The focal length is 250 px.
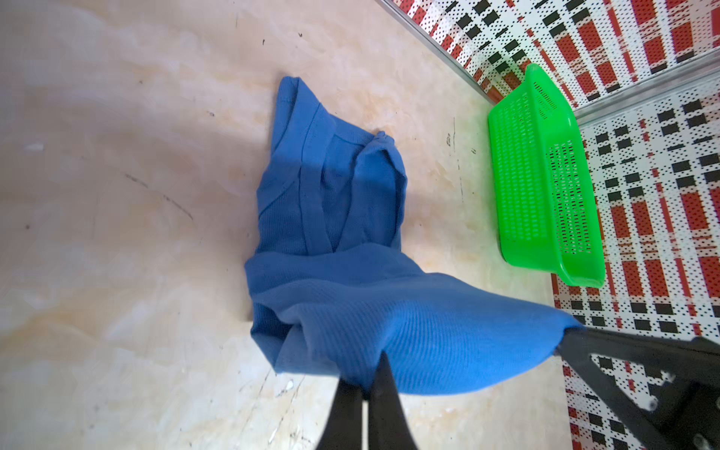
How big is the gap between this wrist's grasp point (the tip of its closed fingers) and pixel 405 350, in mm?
18

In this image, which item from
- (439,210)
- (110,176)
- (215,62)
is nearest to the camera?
(110,176)

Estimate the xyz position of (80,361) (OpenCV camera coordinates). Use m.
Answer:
(-0.164, 0.075, 0.145)

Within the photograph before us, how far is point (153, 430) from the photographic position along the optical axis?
0.16 meters

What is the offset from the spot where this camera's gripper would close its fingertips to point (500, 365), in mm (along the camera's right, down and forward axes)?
(67, 13, 28)

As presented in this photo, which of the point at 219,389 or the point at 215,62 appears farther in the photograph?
the point at 215,62

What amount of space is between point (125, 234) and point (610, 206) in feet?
2.74

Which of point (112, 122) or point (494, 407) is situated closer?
point (112, 122)

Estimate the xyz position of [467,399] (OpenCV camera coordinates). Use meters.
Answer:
(0.142, 0.227, 0.346)

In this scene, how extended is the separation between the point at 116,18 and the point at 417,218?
0.33m

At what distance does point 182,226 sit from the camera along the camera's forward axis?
0.607ft

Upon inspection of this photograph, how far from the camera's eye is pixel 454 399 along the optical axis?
0.33 m

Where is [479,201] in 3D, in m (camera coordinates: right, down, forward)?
(0.208, -0.034, 0.454)

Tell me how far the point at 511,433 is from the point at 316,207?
453mm

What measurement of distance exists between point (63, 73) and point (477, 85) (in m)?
0.65

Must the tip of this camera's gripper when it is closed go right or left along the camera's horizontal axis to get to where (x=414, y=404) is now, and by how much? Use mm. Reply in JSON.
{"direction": "right", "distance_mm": 59}

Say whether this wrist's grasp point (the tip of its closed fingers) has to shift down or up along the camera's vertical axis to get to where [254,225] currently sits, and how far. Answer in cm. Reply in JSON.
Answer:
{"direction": "up", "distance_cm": 4.9}

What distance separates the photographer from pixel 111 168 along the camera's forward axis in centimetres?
16.7

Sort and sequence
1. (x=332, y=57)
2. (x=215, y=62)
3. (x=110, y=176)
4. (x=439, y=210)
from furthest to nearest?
(x=439, y=210), (x=332, y=57), (x=215, y=62), (x=110, y=176)

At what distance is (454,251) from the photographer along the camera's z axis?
0.39 meters

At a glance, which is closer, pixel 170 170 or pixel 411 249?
pixel 170 170

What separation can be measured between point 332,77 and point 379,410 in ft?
1.02

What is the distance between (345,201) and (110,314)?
0.19 metres

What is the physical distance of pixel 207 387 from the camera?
179mm

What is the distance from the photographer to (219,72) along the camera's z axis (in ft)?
0.72

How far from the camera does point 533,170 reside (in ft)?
1.38

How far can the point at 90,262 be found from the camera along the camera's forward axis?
6.07 inches
